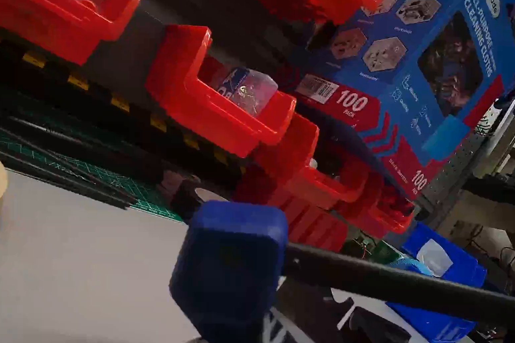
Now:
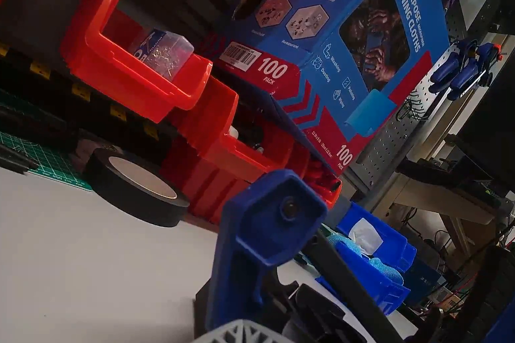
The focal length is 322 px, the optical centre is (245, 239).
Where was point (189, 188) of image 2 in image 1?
hidden
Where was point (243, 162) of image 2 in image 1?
[319, 190]
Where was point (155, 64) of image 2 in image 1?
[241, 102]
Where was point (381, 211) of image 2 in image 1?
[445, 229]
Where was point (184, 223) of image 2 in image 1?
hidden
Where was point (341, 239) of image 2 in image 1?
[411, 262]
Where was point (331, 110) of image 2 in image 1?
[408, 138]
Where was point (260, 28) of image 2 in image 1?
[335, 60]
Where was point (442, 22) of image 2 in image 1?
[512, 47]
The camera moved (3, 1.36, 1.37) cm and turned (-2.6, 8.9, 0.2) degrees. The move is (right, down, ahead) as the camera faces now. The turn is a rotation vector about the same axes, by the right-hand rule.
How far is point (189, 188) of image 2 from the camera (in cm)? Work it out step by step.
Match in image 1: hidden, so can't triangulate
Depth ~ 39.6 cm
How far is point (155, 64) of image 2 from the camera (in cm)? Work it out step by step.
Match in image 1: (241, 102)
Lens distortion: too large to triangulate
Depth ~ 27.3 cm
